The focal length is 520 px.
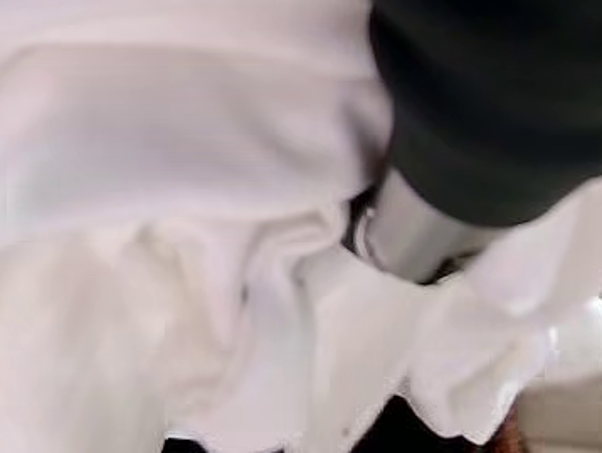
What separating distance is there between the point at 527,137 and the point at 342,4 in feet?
0.11

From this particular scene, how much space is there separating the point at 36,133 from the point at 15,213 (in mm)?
16

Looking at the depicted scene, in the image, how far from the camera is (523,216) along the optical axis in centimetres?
8.8

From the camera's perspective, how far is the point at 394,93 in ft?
0.26

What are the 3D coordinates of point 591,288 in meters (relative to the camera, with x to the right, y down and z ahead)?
(0.077, 0.017, 0.140)

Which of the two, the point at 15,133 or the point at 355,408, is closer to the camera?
the point at 15,133

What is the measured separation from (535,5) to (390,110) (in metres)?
0.03

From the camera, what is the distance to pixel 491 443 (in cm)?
40.4

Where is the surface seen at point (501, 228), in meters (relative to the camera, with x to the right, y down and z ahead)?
(0.036, 0.000, 0.094)

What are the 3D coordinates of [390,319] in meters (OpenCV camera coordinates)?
(0.024, 0.025, 0.140)

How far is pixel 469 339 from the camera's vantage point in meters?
0.14

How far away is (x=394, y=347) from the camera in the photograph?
0.14 meters

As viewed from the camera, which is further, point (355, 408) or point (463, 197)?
point (355, 408)

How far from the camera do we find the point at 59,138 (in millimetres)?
83

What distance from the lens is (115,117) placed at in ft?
0.27

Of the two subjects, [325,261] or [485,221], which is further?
[325,261]

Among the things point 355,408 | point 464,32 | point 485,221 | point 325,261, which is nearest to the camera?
point 464,32

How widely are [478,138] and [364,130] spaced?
0.074 feet

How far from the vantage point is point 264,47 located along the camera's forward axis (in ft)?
0.27

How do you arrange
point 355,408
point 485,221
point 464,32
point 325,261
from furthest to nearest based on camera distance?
point 355,408 → point 325,261 → point 485,221 → point 464,32

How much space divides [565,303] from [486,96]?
0.292ft

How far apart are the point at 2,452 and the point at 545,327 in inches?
5.78

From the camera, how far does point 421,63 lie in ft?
0.25
